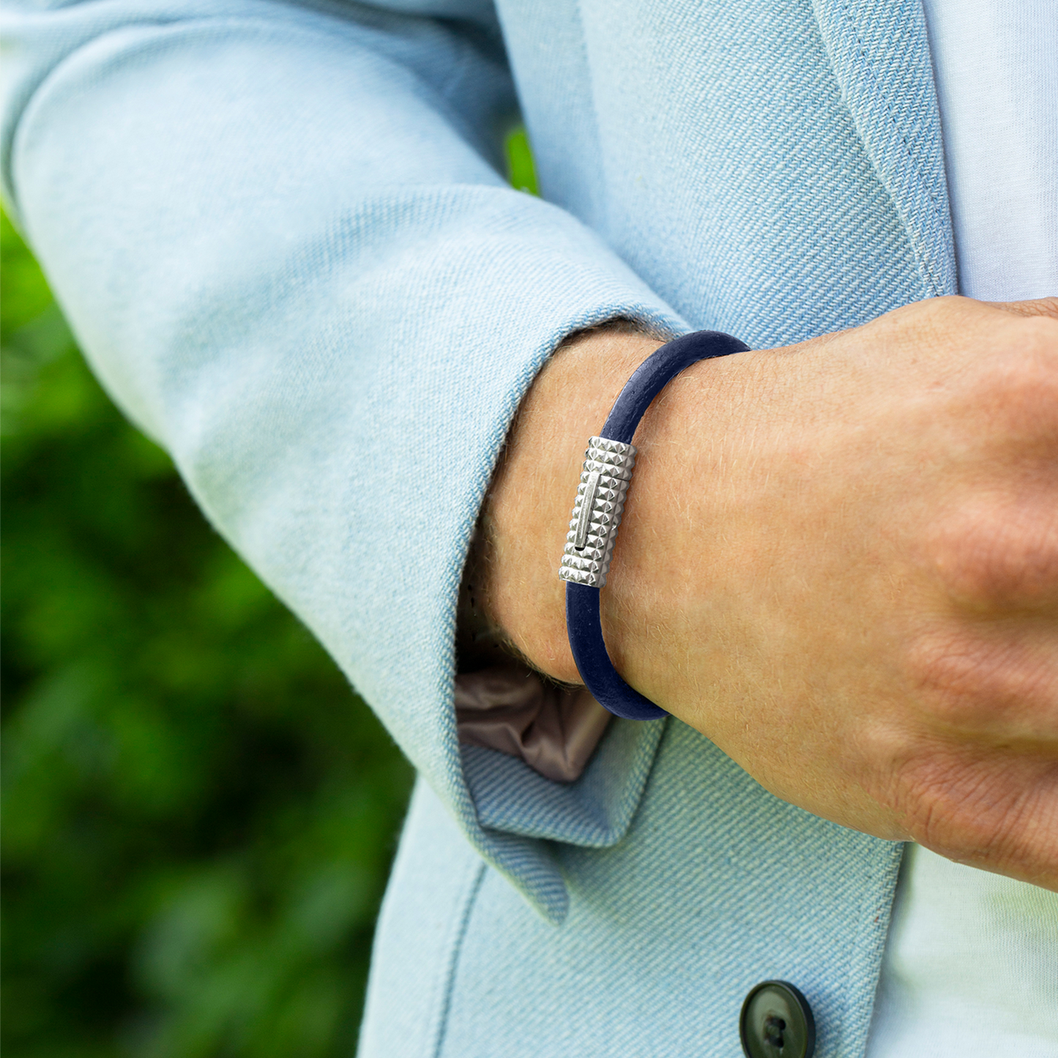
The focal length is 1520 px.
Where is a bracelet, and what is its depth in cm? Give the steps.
Pixel: (610, 509)
Edges: (587, 687), (667, 344)
Size in the image = √((667 − 587)² + (687 − 344)²) = 352 px
Real size ≈ 6.0 cm
Distance from the camera = focal length × real size / size in the image = 1520 × 6.0 / 352 = 25.9 cm
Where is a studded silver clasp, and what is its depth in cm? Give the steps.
Pixel: (597, 511)
Edges: (580, 583), (613, 441)
Size in the image = √((613 − 580)² + (583 − 441)²) = 146 px
Real size ≈ 2.5 cm
Distance from the camera = focal length × real size / size in the image = 1520 × 2.5 / 146 = 26.0 cm
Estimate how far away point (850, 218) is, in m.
0.271
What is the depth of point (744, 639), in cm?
24.6
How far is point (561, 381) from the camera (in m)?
0.280
